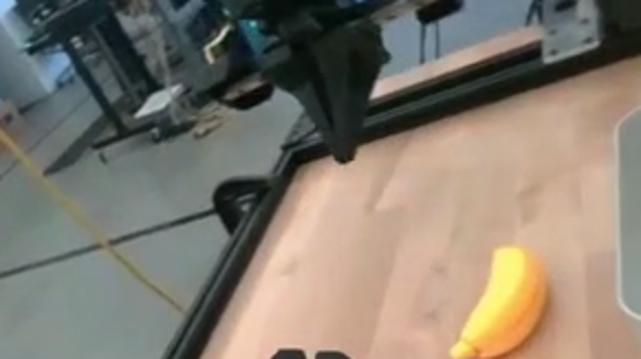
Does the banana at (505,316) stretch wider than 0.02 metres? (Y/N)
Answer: Y
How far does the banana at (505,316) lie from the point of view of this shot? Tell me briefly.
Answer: The estimated depth of the banana at (505,316) from the camera is 0.414 metres.
